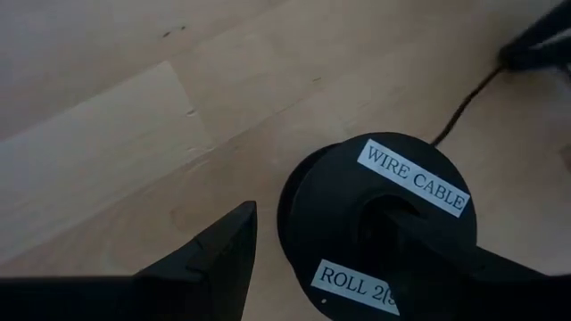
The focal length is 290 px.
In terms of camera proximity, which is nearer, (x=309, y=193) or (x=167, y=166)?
(x=309, y=193)

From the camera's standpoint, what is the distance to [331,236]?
3.78 inches

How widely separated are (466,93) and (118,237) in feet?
0.560

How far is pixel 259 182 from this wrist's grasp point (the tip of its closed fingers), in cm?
2.9

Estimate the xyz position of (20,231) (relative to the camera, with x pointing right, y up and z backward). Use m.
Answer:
(-0.105, -0.027, -0.113)

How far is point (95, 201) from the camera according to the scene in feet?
0.382

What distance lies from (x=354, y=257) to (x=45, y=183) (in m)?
0.123

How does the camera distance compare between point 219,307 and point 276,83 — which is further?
point 276,83

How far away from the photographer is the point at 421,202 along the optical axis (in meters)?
0.099

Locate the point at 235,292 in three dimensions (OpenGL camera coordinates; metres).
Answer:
(-0.014, -0.035, -0.077)

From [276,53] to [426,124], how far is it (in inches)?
3.05

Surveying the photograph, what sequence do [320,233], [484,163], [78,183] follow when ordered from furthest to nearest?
[484,163], [78,183], [320,233]

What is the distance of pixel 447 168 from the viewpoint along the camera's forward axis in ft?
0.331

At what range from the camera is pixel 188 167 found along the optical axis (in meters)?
0.122

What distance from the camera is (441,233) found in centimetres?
7.7

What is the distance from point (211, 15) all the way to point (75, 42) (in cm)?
5.6

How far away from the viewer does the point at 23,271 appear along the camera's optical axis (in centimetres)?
11.2

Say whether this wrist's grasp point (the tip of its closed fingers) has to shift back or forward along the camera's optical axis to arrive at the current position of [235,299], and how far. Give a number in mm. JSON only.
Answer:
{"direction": "back", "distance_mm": 31}

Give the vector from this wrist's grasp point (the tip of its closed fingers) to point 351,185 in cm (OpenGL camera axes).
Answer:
(1.1, 1.1, 1.3)

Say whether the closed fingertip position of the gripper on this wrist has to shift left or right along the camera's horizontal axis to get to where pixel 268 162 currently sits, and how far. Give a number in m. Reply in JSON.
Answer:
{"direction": "left", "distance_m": 0.018}

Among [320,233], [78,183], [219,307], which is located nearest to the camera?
[219,307]

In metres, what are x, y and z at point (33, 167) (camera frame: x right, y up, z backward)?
(-0.101, -0.002, -0.114)

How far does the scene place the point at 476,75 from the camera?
0.141 metres

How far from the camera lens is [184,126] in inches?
4.81

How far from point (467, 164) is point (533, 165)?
0.119 ft
